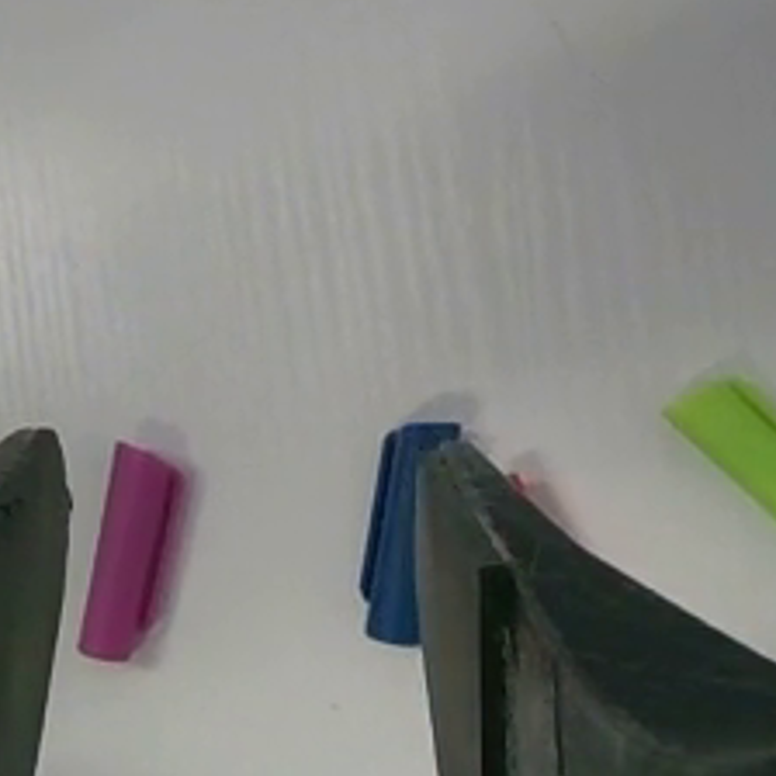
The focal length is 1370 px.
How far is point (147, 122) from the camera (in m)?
0.283
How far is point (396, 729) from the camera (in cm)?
25.4
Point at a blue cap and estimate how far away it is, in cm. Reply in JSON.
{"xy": [386, 573], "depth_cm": 25.2}
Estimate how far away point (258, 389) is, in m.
0.269
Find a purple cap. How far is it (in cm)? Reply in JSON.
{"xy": [147, 483], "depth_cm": 26.5}
